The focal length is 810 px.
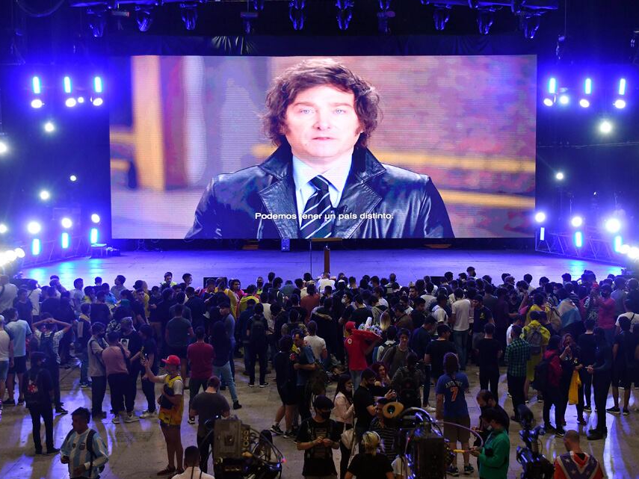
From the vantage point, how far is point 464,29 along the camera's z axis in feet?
76.1

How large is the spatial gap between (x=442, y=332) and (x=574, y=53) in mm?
16007

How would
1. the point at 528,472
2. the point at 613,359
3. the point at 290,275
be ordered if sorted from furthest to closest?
the point at 290,275, the point at 613,359, the point at 528,472

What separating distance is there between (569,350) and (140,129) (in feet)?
50.9

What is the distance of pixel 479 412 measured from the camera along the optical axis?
10.2 m

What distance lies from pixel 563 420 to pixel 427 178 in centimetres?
1301

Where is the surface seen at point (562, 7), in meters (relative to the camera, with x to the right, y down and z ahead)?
(6.91, -6.61, 22.87)

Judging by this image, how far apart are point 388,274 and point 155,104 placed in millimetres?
7980

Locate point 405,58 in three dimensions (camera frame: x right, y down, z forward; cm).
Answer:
(228, -479, 2141)

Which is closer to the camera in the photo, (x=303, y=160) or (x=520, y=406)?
(x=520, y=406)

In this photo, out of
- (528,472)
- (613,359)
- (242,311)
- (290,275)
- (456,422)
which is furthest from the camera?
(290,275)

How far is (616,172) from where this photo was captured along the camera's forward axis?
75.8 ft

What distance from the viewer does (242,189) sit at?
2182cm

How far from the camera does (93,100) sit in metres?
21.7

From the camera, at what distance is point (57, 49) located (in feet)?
74.8

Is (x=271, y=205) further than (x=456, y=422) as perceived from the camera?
Yes

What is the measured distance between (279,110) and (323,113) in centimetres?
120

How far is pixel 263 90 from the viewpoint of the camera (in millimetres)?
21503

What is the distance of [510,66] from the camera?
21414 millimetres

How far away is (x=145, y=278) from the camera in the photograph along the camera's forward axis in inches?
733

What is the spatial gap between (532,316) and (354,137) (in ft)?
39.4

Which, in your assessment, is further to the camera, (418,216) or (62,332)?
(418,216)

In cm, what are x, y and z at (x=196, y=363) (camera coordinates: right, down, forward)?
(-142, 143, 945)
